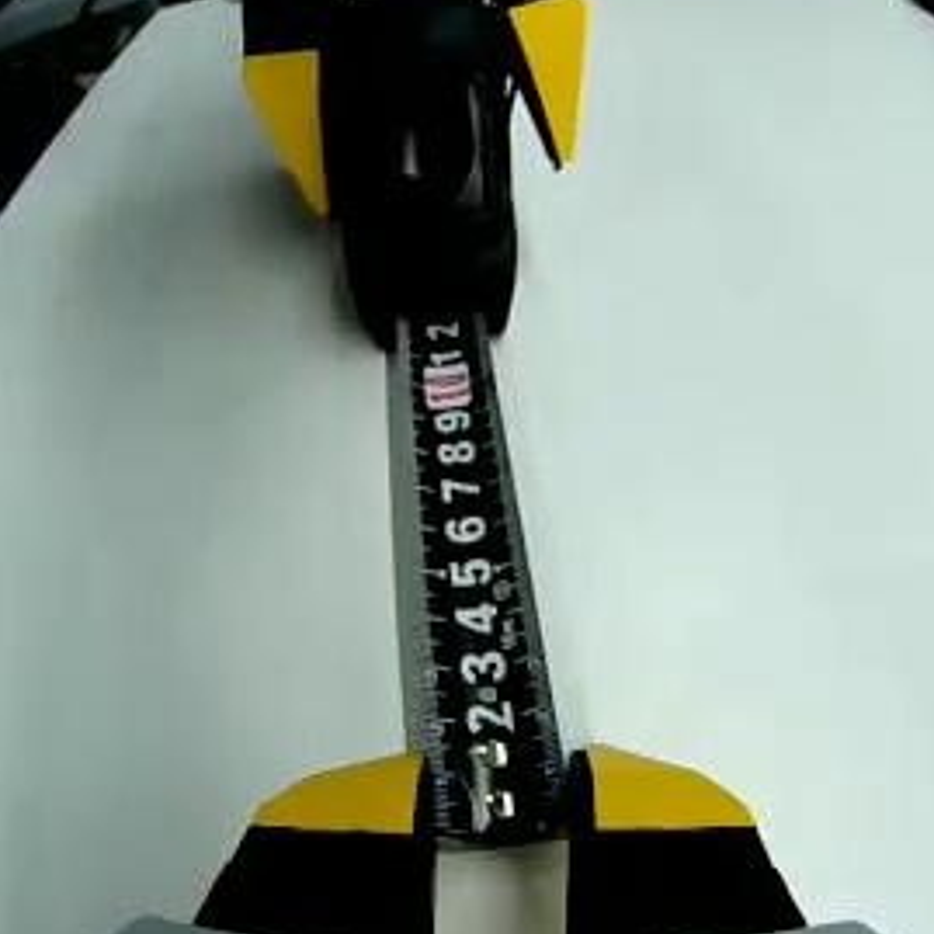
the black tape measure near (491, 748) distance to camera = 11.7 centimeters
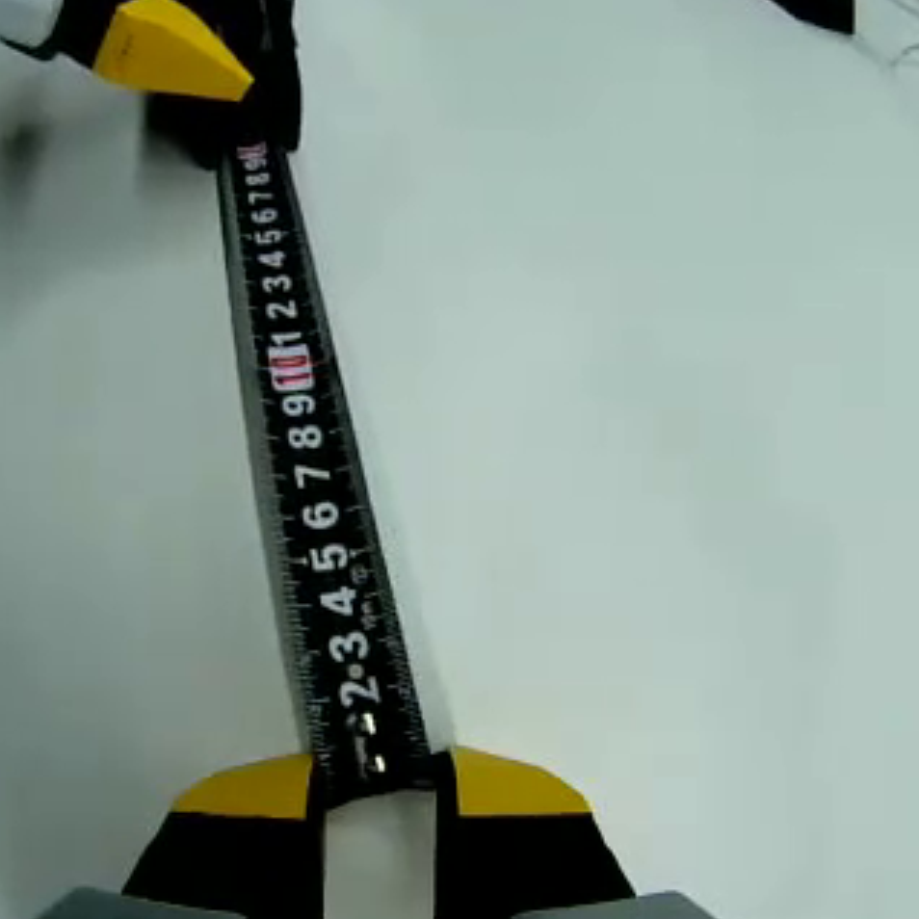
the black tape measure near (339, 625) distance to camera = 11.8 centimeters
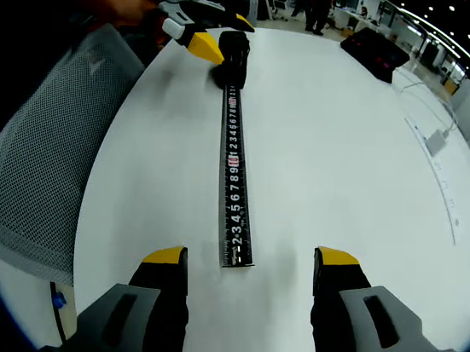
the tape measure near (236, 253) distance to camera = 13.4 centimeters
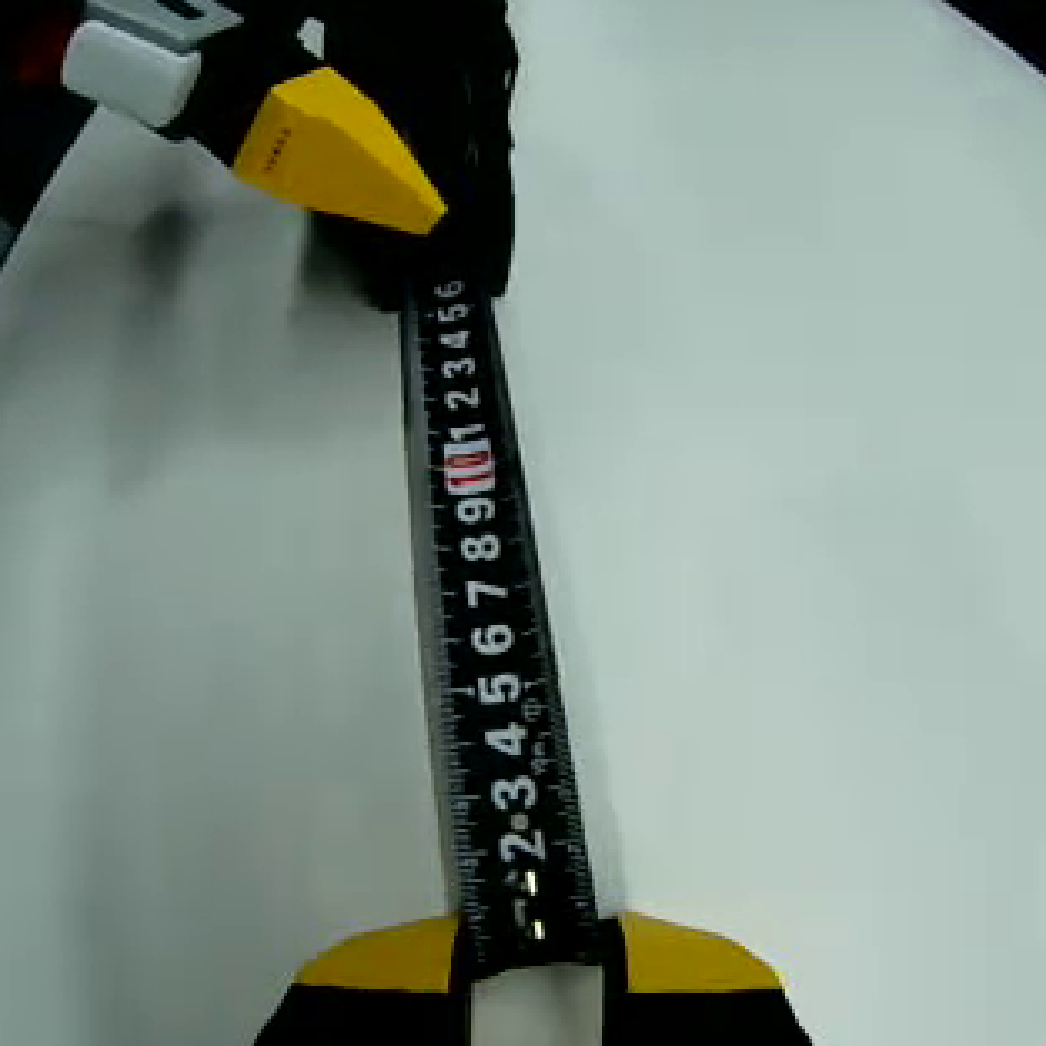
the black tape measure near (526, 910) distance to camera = 10.7 centimeters
